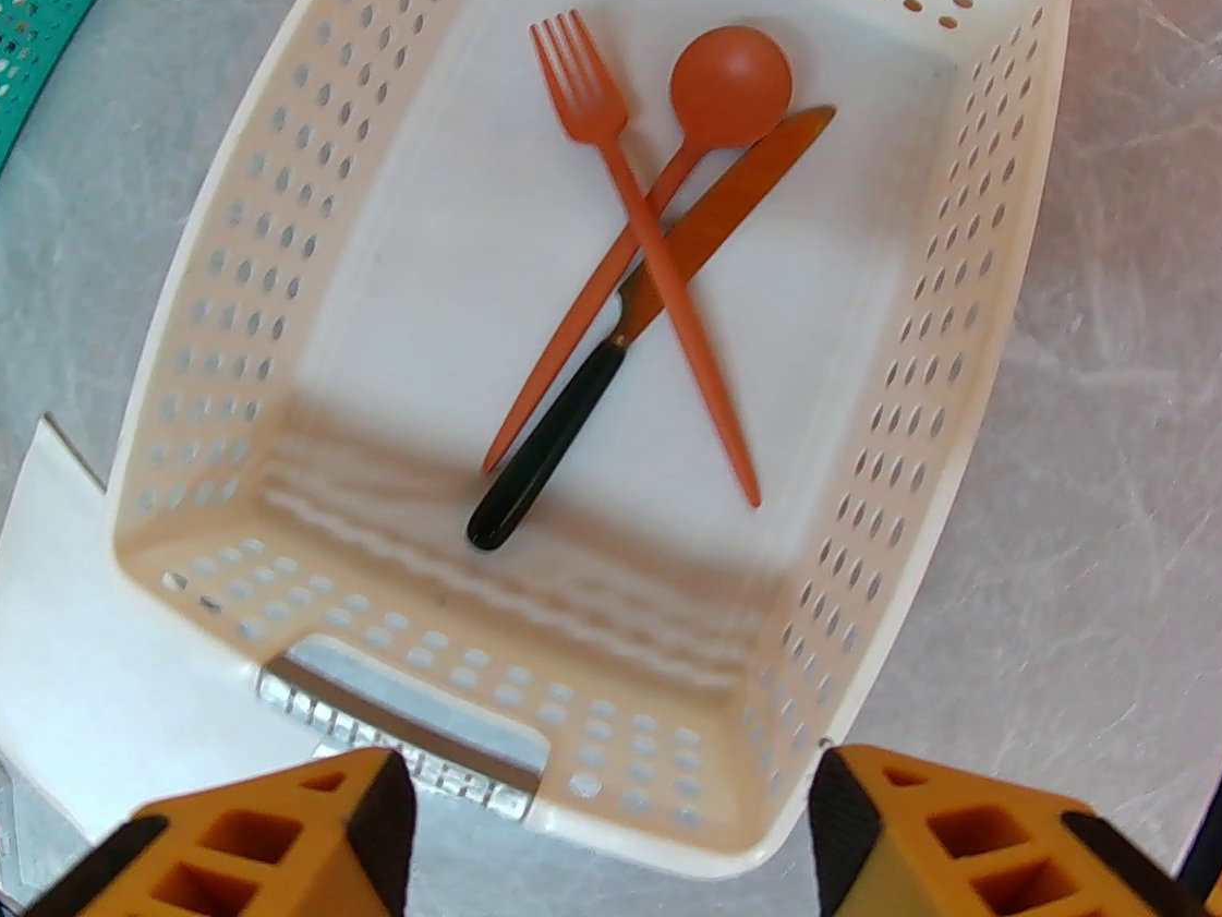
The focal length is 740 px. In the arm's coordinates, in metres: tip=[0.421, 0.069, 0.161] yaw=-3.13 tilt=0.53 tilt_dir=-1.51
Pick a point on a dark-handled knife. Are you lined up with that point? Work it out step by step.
Dark-handled knife: at (543, 454)
Where the gripper would land: (618, 569)
Error right in the image ≈ -0.025 m
Error up in the image ≈ 0.039 m
Image right, in the arm's axes = (cos(yaw), sin(yaw)) = (cos(-3.13), sin(-3.13)) = (-1.000, -0.012)
Image up, in the arm's axes = (-sin(yaw), cos(yaw)) = (0.012, -1.000)
Move = error right * image right + error up * image up = -0.025 * (-1.000, -0.012) + 0.039 * (0.012, -1.000) = (0.025, -0.039) m
Target = tip + move = (0.421, 0.069) + (0.025, -0.039) = (0.446, 0.030) m
Length of the move = sqrt(0.025^2 + (-0.039)^2) = 0.046 m
Lined up (within 0.02 m)? 0.046 >= 0.02, so no
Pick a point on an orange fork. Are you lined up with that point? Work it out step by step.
Orange fork: at (641, 234)
Where the gripper would land: (618, 569)
Error right in the image ≈ 0.008 m
Error up in the image ≈ 0.110 m
Image right, in the arm's axes = (cos(yaw), sin(yaw)) = (cos(-3.13), sin(-3.13)) = (-1.000, -0.012)
Image up, in the arm's axes = (-sin(yaw), cos(yaw)) = (0.012, -1.000)
Move = error right * image right + error up * image up = 0.008 * (-1.000, -0.012) + 0.110 * (0.012, -1.000) = (-0.007, -0.110) m
Target = tip + move = (0.421, 0.069) + (-0.007, -0.110) = (0.414, -0.041) m
Length of the move = sqrt((-0.007)^2 + (-0.110)^2) = 0.110 m
Lined up (within 0.02 m)? 0.110 >= 0.02, so no
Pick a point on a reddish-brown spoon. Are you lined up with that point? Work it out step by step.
Reddish-brown spoon: at (729, 86)
Where the gripper would land: (618, 569)
Error right in the image ≈ 0.039 m
Error up in the image ≈ 0.160 m
Image right, in the arm's axes = (cos(yaw), sin(yaw)) = (cos(-3.13), sin(-3.13)) = (-1.000, -0.012)
Image up, in the arm's axes = (-sin(yaw), cos(yaw)) = (0.012, -1.000)
Move = error right * image right + error up * image up = 0.039 * (-1.000, -0.012) + 0.160 * (0.012, -1.000) = (-0.037, -0.160) m
Target = tip + move = (0.421, 0.069) + (-0.037, -0.160) = (0.384, -0.091) m
Length of the move = sqrt((-0.037)^2 + (-0.160)^2) = 0.164 m
Lined up (within 0.02 m)? 0.164 >= 0.02, so no
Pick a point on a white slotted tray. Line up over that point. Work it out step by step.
White slotted tray: at (963, 280)
Where the gripper would land: (618, 569)
Error right in the image ≈ 0.096 m
Error up in the image ≈ 0.086 m
Image right, in the arm's axes = (cos(yaw), sin(yaw)) = (cos(-3.13), sin(-3.13)) = (-1.000, -0.012)
Image up, in the arm's axes = (-sin(yaw), cos(yaw)) = (0.012, -1.000)
Move = error right * image right + error up * image up = 0.096 * (-1.000, -0.012) + 0.086 * (0.012, -1.000) = (-0.095, -0.087) m
Target = tip + move = (0.421, 0.069) + (-0.095, -0.087) = (0.326, -0.018) m
Length of the move = sqrt((-0.095)^2 + (-0.087)^2) = 0.129 m
Lined up already (within 0.02 m)? 0.129 >= 0.02, so no
